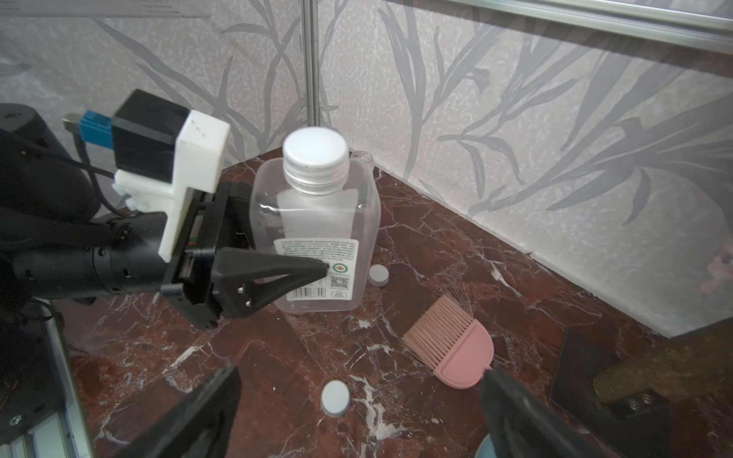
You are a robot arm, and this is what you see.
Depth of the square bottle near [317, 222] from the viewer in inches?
6.6 inches.

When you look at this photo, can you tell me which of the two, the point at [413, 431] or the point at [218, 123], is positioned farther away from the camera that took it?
The point at [413, 431].

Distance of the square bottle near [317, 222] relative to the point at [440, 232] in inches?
19.0 inches.

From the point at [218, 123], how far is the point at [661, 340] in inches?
28.9 inches.

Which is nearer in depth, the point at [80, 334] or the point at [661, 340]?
The point at [80, 334].

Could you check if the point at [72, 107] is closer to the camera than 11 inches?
No.

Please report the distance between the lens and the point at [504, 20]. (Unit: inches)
17.9 inches.

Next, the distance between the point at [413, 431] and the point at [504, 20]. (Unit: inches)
25.0 inches.

